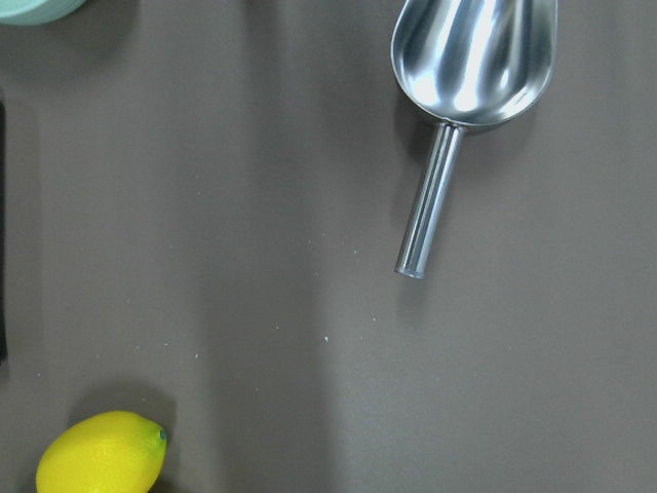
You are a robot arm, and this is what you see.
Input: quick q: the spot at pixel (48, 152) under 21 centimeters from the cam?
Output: No.
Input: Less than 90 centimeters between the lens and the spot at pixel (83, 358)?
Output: Yes.
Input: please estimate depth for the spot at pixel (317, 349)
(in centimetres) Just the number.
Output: 34.4
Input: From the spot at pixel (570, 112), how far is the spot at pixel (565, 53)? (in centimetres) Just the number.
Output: 4.0
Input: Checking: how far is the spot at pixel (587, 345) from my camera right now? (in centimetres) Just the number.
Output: 32.8
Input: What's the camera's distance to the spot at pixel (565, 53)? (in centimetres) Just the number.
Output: 32.0
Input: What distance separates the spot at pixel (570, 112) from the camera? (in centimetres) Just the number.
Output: 32.2
